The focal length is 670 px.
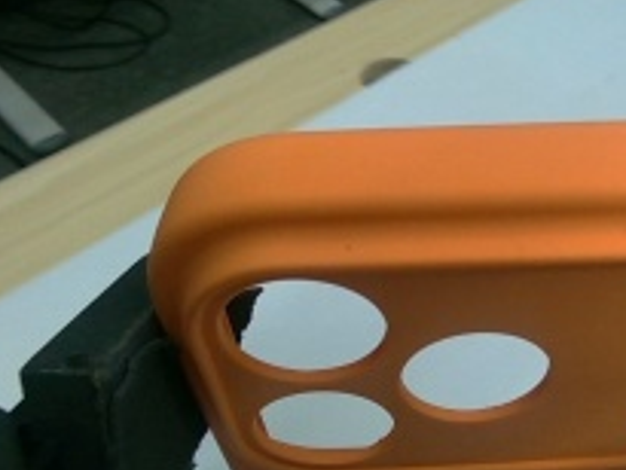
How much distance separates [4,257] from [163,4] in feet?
4.920

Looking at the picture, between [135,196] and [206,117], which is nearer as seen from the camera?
[135,196]

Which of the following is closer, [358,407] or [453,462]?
[453,462]

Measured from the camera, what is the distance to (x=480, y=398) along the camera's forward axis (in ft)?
0.995

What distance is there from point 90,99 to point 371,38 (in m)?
1.147

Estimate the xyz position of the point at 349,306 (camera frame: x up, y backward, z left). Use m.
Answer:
(-0.037, -0.340, -0.020)

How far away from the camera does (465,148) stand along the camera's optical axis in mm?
60

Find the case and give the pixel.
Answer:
[511,309]

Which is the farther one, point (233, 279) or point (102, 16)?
point (102, 16)

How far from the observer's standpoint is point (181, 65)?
1.608 metres

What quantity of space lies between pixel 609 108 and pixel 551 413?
0.409m

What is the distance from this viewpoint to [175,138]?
45.7 cm

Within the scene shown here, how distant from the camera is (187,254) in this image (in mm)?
63

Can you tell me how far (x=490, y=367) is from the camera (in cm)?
31.3

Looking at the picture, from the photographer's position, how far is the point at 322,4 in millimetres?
1724

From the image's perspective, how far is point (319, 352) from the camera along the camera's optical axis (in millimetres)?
325

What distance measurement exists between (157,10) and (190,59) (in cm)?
22.0

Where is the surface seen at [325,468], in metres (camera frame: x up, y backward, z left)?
(-0.031, -0.088, -0.002)
